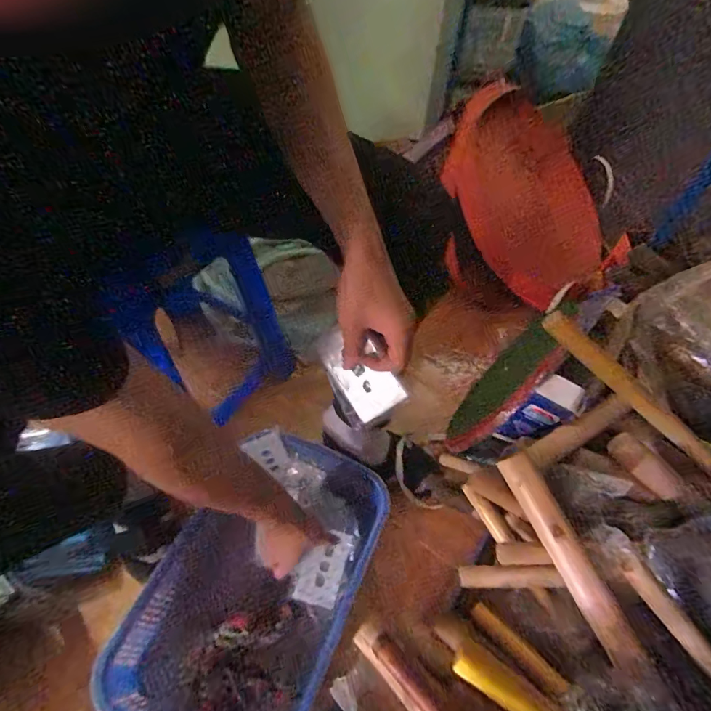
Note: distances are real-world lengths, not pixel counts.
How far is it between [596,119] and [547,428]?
1.163 metres

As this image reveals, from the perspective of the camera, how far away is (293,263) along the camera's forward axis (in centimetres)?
115.7

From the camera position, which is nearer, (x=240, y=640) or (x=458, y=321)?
(x=240, y=640)

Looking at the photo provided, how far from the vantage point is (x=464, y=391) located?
976mm

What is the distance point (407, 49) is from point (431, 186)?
306 mm

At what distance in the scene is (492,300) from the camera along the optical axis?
3.517 ft

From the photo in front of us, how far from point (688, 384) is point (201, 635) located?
2.974ft

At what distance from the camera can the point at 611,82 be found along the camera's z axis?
1.240 m

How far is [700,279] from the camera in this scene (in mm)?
675

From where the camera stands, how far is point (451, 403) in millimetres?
966

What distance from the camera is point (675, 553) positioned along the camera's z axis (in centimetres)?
51.3

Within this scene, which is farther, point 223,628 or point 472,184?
point 472,184

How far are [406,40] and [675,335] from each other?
794mm

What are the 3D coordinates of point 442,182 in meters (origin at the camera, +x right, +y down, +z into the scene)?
(0.233, -0.454, 1.099)

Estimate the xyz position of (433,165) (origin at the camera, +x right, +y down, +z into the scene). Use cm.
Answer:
(20.8, -49.4, 109.2)

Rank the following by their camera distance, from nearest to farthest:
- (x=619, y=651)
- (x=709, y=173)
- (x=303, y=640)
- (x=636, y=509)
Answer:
1. (x=619, y=651)
2. (x=636, y=509)
3. (x=303, y=640)
4. (x=709, y=173)

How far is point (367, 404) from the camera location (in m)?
0.501

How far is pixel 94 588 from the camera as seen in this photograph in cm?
67.4

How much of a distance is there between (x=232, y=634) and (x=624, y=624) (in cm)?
52.8

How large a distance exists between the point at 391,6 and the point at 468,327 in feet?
2.336

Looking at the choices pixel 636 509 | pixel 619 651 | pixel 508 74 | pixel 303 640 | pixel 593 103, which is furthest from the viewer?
pixel 593 103

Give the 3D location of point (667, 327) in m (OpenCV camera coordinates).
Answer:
(0.542, -0.047, 0.701)

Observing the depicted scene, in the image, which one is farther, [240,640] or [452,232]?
[452,232]
